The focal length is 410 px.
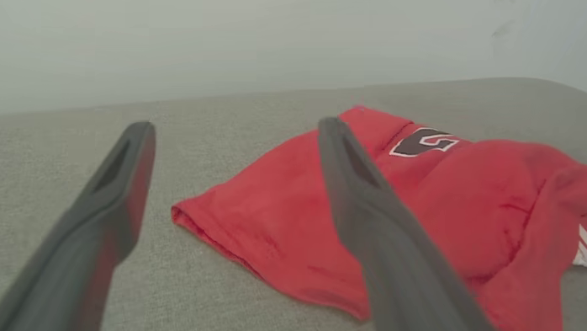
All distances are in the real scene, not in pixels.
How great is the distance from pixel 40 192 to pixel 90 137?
0.089m

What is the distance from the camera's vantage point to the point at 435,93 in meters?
0.568

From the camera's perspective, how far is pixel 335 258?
0.265 metres

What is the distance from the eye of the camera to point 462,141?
0.330 meters

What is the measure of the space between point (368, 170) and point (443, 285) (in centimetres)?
2.7

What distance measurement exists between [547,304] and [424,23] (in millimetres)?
620

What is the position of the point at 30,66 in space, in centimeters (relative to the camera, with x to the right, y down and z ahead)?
(-37.9, -13.9, 54.4)

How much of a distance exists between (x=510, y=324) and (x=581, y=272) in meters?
0.125

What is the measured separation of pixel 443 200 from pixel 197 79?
0.475 metres

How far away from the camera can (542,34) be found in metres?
0.894

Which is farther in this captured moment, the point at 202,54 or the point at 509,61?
the point at 509,61

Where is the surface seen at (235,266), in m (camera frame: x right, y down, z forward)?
(-0.038, 0.065, 0.276)

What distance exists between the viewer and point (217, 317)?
0.247 m

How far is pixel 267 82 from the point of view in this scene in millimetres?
704

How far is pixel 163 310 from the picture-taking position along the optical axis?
0.801 feet

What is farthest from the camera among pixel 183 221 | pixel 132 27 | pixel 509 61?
pixel 509 61

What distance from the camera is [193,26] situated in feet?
1.967

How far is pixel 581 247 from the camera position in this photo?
1.008ft

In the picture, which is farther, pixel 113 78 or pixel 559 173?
pixel 113 78

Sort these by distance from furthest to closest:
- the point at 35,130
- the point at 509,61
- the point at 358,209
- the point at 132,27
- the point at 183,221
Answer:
the point at 509,61 → the point at 132,27 → the point at 35,130 → the point at 183,221 → the point at 358,209

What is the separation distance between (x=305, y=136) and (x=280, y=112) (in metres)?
0.102

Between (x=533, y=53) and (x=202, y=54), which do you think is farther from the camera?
(x=533, y=53)

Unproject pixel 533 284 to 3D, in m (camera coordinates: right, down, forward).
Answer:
(0.131, 0.064, 0.248)
